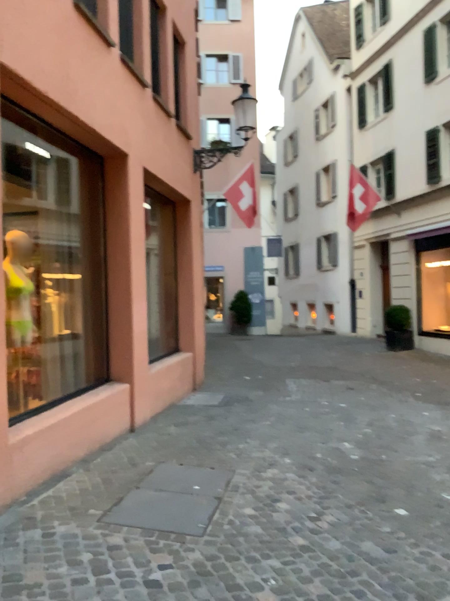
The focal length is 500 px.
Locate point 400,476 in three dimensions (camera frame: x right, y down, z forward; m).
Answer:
(1.53, 1.58, 4.36)

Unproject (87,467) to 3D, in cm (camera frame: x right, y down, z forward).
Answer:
(-113, 143, 415)

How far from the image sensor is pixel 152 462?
434 centimetres

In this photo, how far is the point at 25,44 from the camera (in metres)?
3.71

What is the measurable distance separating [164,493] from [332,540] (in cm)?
127

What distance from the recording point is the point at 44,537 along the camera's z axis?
2.96 metres

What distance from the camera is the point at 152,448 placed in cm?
467

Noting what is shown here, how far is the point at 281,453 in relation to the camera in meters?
4.75

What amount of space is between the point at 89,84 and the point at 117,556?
4107mm

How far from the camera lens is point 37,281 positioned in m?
4.59

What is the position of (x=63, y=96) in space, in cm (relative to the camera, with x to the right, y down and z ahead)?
(-137, -168, 428)

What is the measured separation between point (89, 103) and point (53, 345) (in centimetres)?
233

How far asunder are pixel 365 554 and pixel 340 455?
1.78 metres

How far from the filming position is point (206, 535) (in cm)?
311

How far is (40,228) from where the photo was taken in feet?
15.3

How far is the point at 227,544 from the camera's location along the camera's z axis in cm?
300
